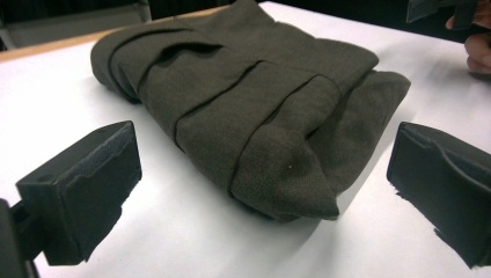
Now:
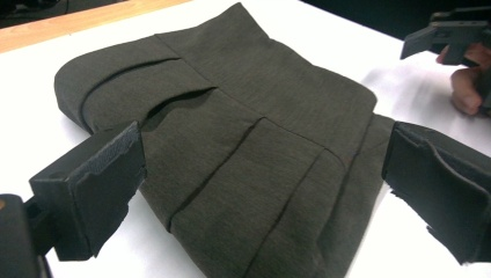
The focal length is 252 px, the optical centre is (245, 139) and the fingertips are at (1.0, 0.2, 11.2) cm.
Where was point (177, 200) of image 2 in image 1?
[182, 109]
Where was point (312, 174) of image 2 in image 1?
[305, 88]
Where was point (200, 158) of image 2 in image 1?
[205, 86]
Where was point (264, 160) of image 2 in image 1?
[262, 84]
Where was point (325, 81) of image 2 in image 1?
[327, 47]
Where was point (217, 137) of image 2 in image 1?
[221, 75]
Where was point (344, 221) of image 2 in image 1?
[343, 143]
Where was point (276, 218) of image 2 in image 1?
[269, 113]
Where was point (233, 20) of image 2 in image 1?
[241, 7]
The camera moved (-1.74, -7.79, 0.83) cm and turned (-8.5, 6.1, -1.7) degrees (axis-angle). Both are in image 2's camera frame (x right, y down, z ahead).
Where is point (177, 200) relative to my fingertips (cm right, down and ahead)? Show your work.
Match in image 1: (182, 109)
Lens distortion: small
Corrected for the turn = (182, 109) rotated by (8.5, -6.1, 1.7) degrees = (152, 66)
Disparity in y = 66 - 200 = -134 px
Pixels from centre = 66 - 139 = -73 px
Depth = (focal length * move down - pixels from centre * move ahead) / disparity = (252 * (-7.79) - (-73) * 0.83) / (-134) = (-1963.08 - (-60.59)) / (-134) = -1902.49 / (-134) = 14.2 cm
Right of the camera = (x - centre x) * depth / focal length = (177 - 245) * 14.2 / 252 = -3.8 cm
Down from the camera = (y - centre y) * depth / focal length = (200 - 139) * 14.2 / 252 = 3.4 cm
Offset = (right, down, depth) - fingertips = (-3.8, 3.4, 14.2) - (1.0, 0.2, 11.2) = (-4.8, 3.2, 3.0) cm
Between the fingers? no
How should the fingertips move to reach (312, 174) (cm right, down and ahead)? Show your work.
Match in image 1: (305, 88)
Lens distortion: small
Corrected for the turn = (305, 88) rotated by (8.5, -6.1, 1.7) degrees = (281, 51)
Disparity in y = 51 - 174 = -123 px
Pixels from centre = 51 - 139 = -88 px
Depth = (focal length * move down - pixels from centre * move ahead) / disparity = (252 * (-7.79) - (-88) * 0.83) / (-123) = (-1963.08 - (-73.04)) / (-123) = -1890.04 / (-123) = 15.4 cm
Right of the camera = (x - centre x) * depth / focal length = (312 - 245) * 15.4 / 252 = 4.1 cm
Down from the camera = (y - centre y) * depth / focal length = (174 - 139) * 15.4 / 252 = 2.1 cm
Offset = (right, down, depth) - fingertips = (4.1, 2.1, 15.4) - (1.0, 0.2, 11.2) = (3.1, 1.9, 4.2) cm
Between the fingers? no
